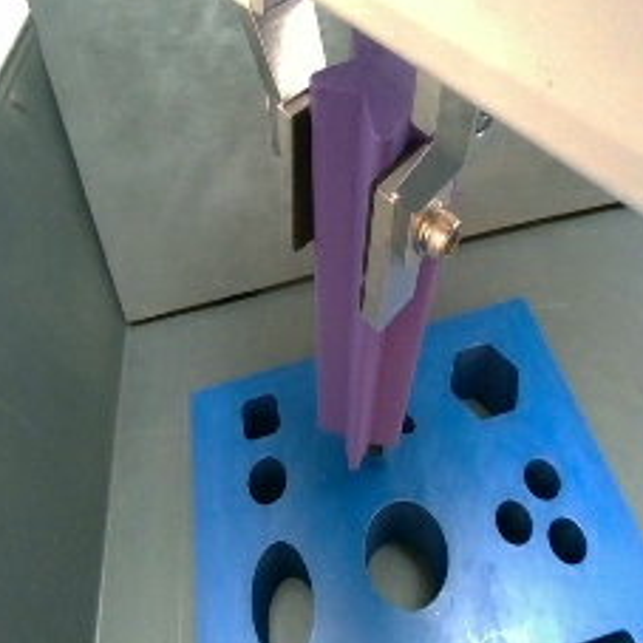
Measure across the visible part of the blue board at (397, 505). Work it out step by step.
True size ~ 23.2 cm
Edge pixels: (196, 505), (624, 505)
Size in the image = 624 - 196 = 428 px
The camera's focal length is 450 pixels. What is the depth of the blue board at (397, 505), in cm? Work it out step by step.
Distance from the camera = focal length * true size / size in the image = 450 * 23.2 / 428 = 24.4 cm
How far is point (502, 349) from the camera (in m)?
0.283
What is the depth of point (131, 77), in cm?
35.0
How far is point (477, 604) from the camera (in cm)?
21.6
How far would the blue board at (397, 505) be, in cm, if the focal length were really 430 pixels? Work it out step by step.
Distance from the camera = focal length * true size / size in the image = 430 * 23.2 / 428 = 23.3 cm
